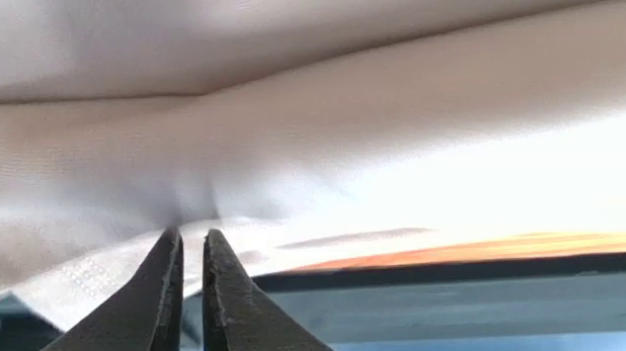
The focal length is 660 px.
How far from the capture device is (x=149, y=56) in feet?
0.394

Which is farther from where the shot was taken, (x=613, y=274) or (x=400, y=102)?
(x=613, y=274)

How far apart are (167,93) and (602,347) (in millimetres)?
370

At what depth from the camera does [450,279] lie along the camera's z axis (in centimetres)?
29.2

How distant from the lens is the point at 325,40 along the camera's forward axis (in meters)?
0.122

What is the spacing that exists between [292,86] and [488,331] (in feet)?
0.909

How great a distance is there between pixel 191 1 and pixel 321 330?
0.267 m

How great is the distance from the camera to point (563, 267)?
0.289 m

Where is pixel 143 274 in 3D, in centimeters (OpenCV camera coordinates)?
(-2.9, 1.7, 10.9)

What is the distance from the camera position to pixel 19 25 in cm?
10.9

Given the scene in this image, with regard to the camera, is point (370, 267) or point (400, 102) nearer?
point (400, 102)

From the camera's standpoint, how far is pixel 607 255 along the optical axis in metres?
0.282

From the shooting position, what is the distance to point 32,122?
0.426ft

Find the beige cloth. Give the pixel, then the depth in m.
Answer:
(147,12), 0.109 m

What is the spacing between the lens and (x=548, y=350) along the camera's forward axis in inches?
16.48

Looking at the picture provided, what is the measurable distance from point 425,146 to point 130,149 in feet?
0.192

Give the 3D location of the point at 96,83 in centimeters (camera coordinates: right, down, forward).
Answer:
(-4.4, -1.9, 12.7)

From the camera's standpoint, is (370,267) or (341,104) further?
(370,267)
